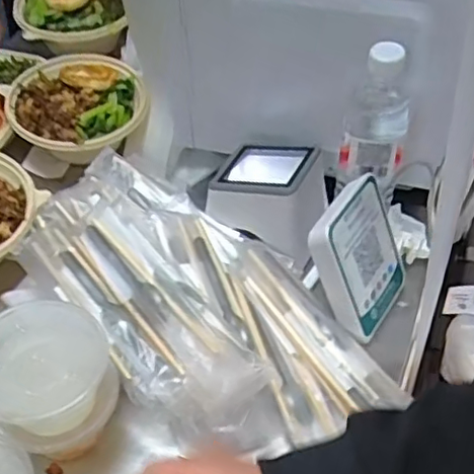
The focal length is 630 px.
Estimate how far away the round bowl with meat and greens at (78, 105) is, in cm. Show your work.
Edges: (4, 107), (148, 107)
True size ≈ 18.5 cm
Size in the image = 148 - 4 = 144 px
Depth = focal length × true size / size in the image = 630 × 18.5 / 144 = 80.9 cm
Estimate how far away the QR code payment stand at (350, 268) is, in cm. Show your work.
Edges: (336, 197), (380, 327)
True size ≈ 13.3 cm
Size in the image = √((380 - 336)² + (327 - 197)²) = 137 px
Depth = focal length × true size / size in the image = 630 × 13.3 / 137 = 61.2 cm
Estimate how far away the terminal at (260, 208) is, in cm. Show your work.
Edges: (300, 147), (300, 270)
True size ≈ 13.4 cm
Size in the image = 270 - 147 = 123 px
Depth = focal length × true size / size in the image = 630 × 13.4 / 123 = 68.6 cm
